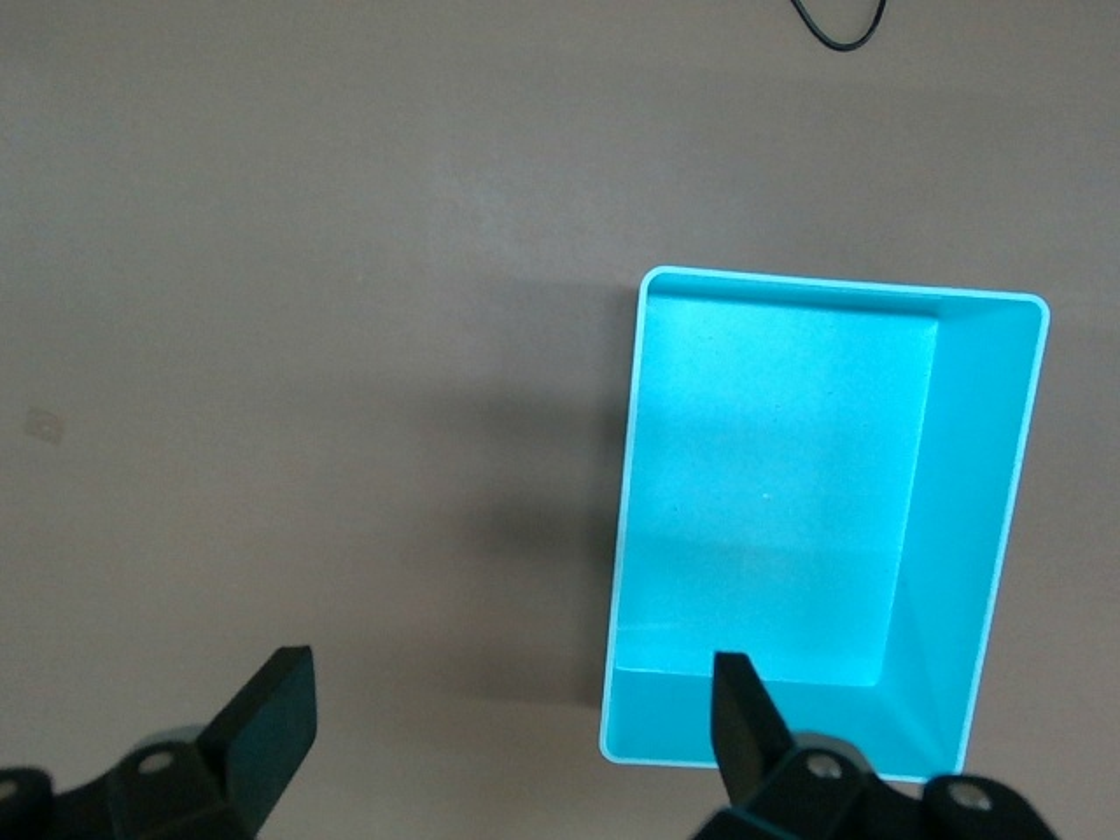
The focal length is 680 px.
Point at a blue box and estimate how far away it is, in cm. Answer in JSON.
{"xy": [826, 433], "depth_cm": 50.6}
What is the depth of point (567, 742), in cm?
55.3
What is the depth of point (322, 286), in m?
0.490
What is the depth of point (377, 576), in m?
0.528
